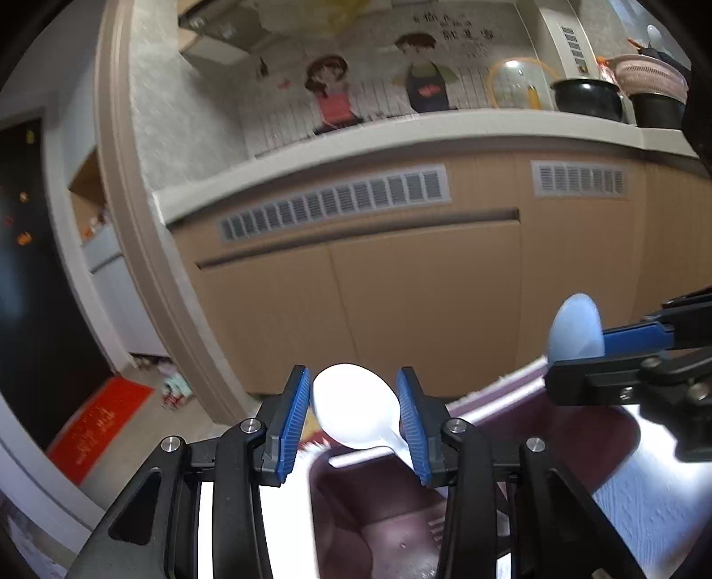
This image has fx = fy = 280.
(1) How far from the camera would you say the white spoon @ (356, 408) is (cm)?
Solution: The range from the camera to the white spoon @ (356, 408) is 9.9 centimeters.
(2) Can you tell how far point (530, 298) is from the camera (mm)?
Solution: The camera is separated from point (530, 298) by 578 millimeters.
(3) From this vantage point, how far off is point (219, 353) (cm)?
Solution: Relative to the camera, point (219, 353) sits at a depth of 88.9 centimeters.
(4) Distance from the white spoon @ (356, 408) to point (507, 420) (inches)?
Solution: Straight-line distance, point (507, 420) to the white spoon @ (356, 408): 4.2 inches.
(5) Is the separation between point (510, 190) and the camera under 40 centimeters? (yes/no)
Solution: no
